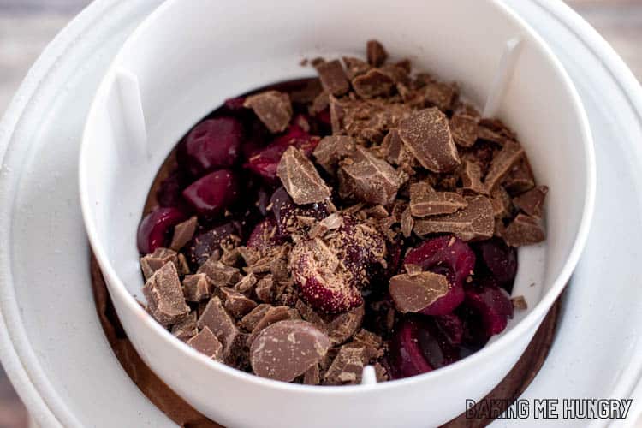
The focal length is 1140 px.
1. Give the 3D distance separating the halved cherry seen at (x=157, y=228) and the chopped chocolate chunk seen at (x=288, y=349).
roughly 2.6in
2. Need depth of the halved cherry seen at (x=157, y=228) from the camera.
roughly 13.3in
3. How far from the camera would you say the milk chocolate piece seen at (x=462, y=221) is?
roughly 12.9in
4. How far into the scene is the chopped chocolate chunk seen at (x=288, y=349), counting from the camera?
roughly 11.6in
5. I'd like to know the distance between the milk chocolate piece seen at (x=462, y=221) and the dark red cherry seen at (x=447, y=265).
roughly 0.6in
6. The surface at (x=438, y=133) — depth?
roughly 13.3in
7. Tell me the distance from the viewpoint to the dark red cherry seen at (x=447, y=265).
roughly 12.7in
8. What's the z-distance of the surface at (x=319, y=264) from the camera?
roughly 12.5in
